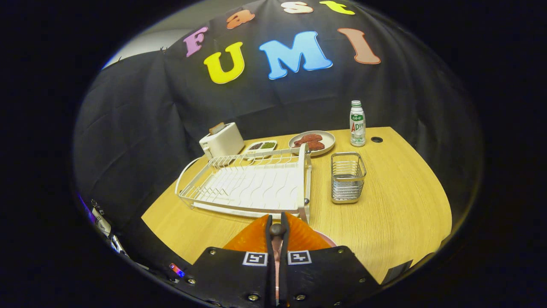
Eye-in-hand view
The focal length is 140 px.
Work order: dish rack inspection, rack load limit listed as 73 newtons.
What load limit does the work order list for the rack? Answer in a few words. 73 newtons
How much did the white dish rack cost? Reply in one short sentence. I can't tell its price from the photo.
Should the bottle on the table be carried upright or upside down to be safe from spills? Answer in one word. Upright
Depth to the small bottle @ <357, 124>, please. Around 433 millimetres
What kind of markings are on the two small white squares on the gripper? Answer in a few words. Black-and-white square marker patterns
The surface at <188, 136> — depth? Around 928 millimetres
